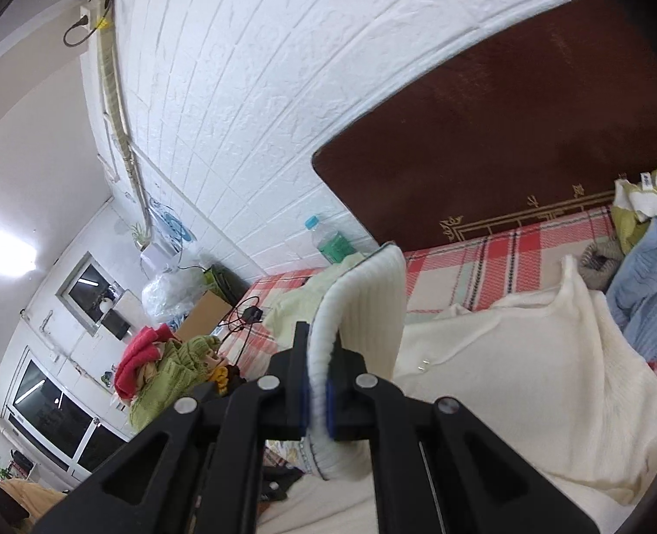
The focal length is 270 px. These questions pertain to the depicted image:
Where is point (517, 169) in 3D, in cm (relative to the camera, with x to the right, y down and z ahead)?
(22.9, -11.5, 24.5)

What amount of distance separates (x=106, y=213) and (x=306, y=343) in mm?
2622

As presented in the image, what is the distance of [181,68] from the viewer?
384 millimetres

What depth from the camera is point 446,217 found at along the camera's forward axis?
1.232ft

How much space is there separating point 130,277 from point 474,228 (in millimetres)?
2430

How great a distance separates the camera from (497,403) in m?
0.183

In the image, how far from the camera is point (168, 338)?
45.6cm

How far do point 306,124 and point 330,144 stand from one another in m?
0.060

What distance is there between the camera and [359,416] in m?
0.068

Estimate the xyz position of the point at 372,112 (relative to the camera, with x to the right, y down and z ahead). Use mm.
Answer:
(60, -201, 305)

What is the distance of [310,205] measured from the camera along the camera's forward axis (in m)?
0.567

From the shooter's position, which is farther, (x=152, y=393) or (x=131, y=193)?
(x=131, y=193)

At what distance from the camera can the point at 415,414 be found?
0.067 meters

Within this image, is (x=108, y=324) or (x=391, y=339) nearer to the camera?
(x=391, y=339)

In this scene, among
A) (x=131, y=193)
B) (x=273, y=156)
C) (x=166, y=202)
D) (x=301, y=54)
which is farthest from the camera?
(x=131, y=193)

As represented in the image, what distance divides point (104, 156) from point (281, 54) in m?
1.583

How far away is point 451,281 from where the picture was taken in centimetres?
34.0

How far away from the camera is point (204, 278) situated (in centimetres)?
127.2

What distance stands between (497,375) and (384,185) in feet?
1.018

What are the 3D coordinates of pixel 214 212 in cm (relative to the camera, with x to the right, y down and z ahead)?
(-39.7, -19.0, 85.5)

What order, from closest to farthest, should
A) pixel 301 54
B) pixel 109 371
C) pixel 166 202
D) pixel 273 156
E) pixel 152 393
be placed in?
pixel 301 54, pixel 152 393, pixel 273 156, pixel 166 202, pixel 109 371

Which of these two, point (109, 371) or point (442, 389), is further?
point (109, 371)

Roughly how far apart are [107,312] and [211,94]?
7.243 ft
